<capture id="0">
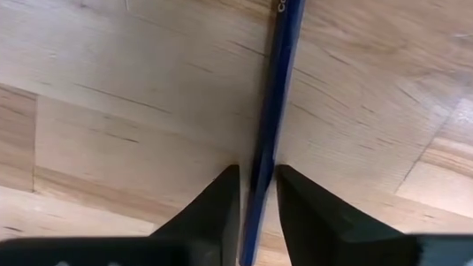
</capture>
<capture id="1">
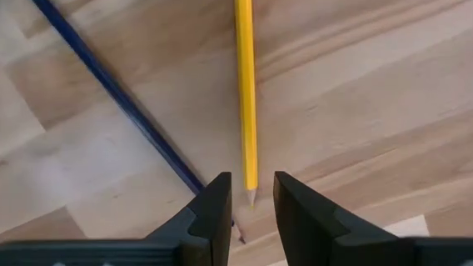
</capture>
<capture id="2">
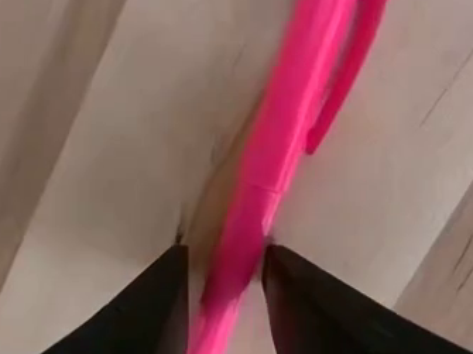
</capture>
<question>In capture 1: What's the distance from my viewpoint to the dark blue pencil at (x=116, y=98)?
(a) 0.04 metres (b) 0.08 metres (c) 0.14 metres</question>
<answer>c</answer>
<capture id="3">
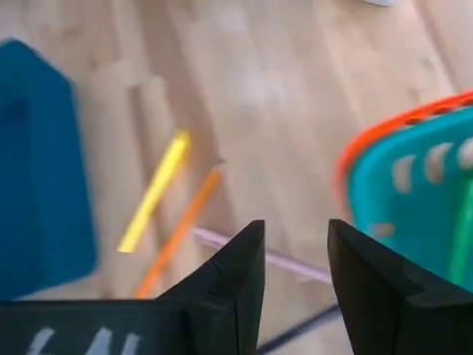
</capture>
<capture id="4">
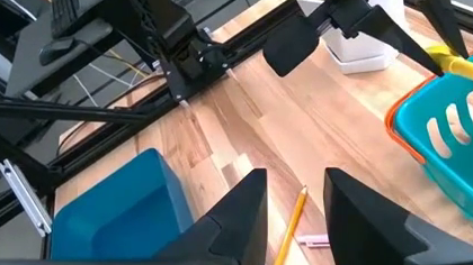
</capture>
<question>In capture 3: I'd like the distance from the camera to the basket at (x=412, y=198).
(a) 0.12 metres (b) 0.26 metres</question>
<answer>b</answer>
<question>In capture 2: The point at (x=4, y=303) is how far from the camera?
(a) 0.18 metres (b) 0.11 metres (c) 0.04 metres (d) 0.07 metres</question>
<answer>b</answer>
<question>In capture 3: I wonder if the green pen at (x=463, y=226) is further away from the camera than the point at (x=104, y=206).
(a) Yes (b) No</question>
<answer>b</answer>
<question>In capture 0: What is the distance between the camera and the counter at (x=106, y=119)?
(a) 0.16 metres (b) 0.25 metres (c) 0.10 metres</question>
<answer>c</answer>
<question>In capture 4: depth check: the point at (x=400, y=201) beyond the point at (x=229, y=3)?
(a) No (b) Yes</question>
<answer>a</answer>
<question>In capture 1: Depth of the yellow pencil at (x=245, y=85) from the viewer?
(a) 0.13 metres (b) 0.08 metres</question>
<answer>a</answer>
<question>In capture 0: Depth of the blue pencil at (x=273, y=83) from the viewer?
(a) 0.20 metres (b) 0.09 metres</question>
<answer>b</answer>
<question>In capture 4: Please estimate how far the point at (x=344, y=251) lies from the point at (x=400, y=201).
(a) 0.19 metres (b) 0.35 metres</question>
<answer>b</answer>
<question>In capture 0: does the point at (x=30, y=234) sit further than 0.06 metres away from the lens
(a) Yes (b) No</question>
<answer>a</answer>
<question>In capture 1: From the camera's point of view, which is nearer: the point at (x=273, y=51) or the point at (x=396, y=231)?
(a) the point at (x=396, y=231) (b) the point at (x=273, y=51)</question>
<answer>b</answer>
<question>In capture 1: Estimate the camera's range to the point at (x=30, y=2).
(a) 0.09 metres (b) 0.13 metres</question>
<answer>b</answer>
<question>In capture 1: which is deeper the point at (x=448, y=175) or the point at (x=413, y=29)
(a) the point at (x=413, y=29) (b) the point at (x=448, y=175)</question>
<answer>b</answer>
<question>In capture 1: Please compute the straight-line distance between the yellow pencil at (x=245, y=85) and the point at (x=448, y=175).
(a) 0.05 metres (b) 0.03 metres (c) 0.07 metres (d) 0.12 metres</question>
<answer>d</answer>
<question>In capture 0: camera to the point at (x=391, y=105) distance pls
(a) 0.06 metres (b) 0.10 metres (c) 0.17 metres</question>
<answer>b</answer>
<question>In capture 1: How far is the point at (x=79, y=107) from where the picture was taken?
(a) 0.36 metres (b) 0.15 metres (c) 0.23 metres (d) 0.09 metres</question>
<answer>b</answer>
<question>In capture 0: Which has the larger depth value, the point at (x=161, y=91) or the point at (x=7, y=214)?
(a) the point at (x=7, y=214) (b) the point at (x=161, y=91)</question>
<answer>a</answer>
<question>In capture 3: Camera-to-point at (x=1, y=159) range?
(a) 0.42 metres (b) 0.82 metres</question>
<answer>a</answer>
